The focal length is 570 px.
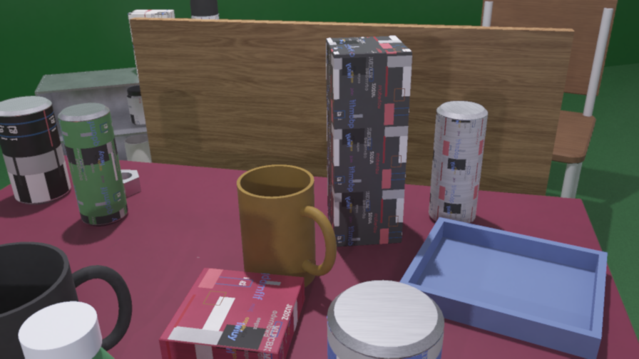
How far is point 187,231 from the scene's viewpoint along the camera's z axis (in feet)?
2.098

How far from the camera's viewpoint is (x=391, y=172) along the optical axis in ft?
1.880

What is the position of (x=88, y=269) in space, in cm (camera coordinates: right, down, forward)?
(-16.5, 6.4, 40.4)

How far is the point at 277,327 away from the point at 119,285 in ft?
0.413

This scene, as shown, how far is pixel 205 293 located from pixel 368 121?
220 millimetres

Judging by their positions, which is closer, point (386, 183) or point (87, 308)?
point (87, 308)

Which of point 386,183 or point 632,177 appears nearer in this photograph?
point 386,183

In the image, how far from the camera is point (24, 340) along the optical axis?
22.7 centimetres

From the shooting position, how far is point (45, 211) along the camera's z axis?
0.689 m

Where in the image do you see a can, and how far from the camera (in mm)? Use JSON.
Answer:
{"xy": [457, 160], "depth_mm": 600}

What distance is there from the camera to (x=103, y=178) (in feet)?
2.059

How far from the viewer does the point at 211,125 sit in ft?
3.547

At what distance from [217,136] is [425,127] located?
0.395 metres

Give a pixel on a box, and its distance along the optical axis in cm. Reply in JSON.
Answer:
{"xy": [235, 317], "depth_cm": 46.4}

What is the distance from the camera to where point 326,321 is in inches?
19.58

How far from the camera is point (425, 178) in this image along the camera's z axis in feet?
3.378

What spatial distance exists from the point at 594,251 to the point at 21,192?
0.650 m

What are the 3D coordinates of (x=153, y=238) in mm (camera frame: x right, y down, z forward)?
(-184, 65, 628)

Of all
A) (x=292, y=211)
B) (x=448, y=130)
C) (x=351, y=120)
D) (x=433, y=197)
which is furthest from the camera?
(x=433, y=197)

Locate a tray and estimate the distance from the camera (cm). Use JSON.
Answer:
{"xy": [514, 285], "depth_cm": 53.6}
